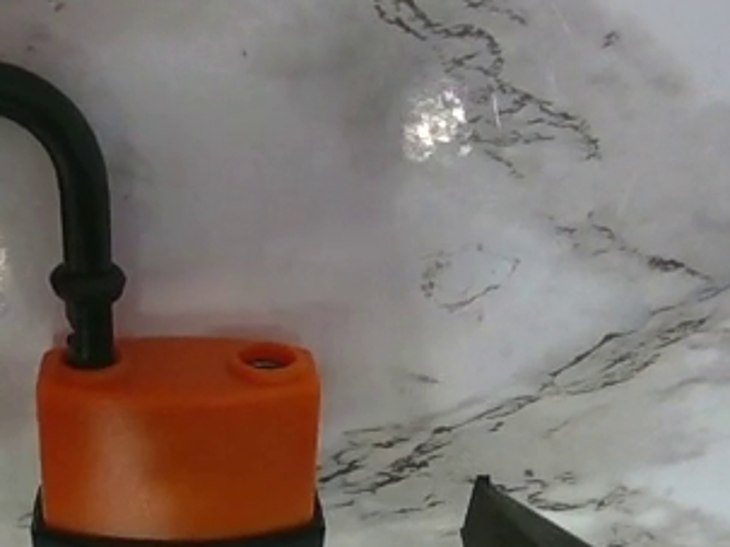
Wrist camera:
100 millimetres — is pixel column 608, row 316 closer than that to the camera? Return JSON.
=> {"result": false}
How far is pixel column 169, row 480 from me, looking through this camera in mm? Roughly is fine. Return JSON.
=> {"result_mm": 133}
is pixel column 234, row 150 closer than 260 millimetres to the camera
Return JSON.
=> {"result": true}
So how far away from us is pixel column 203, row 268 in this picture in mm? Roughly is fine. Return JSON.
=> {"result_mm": 142}
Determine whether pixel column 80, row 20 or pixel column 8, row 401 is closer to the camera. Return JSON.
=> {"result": "pixel column 80, row 20"}
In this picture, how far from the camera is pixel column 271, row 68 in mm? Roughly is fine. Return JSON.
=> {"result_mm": 131}
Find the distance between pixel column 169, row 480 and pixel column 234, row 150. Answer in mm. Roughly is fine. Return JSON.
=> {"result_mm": 48}
